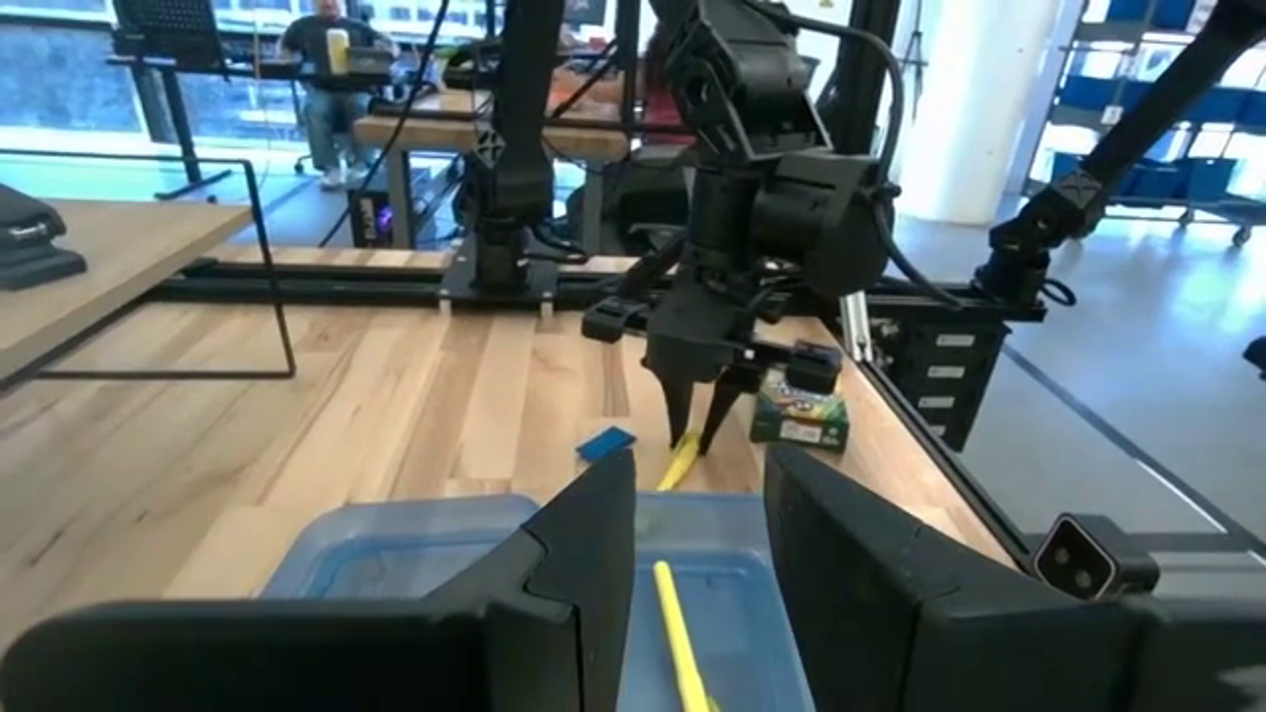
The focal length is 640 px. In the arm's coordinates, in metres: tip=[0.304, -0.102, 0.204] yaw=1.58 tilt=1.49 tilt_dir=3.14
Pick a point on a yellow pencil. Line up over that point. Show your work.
Yellow pencil: pixel (677, 633)
Where the gripper would land: below the picture
Gap right in the picture ≈ 0.027 m
Gap up in the picture ≈ 0.147 m
Picture right, in the arm's axes = (cos(yaw), sin(yaw)) = (cos(1.58), sin(1.58)) = (-0.009, 1.000)
Picture up, in the arm's axes = (-sin(yaw), cos(yaw)) = (-1.000, -0.009)
Move = gap right × picture right + gap up × picture up = 0.027 × (-0.009, 1.000) + 0.147 × (-1.000, -0.009) = (-0.147, 0.026) m
Goal = tip + move = (0.304, -0.102) + (-0.147, 0.026) = (0.157, -0.076) m
Distance to move = √((-0.147)² + 0.026²) = 0.149 m
Lined up before the move (within 0.02 m)? 0.149 ≥ 0.02, so no
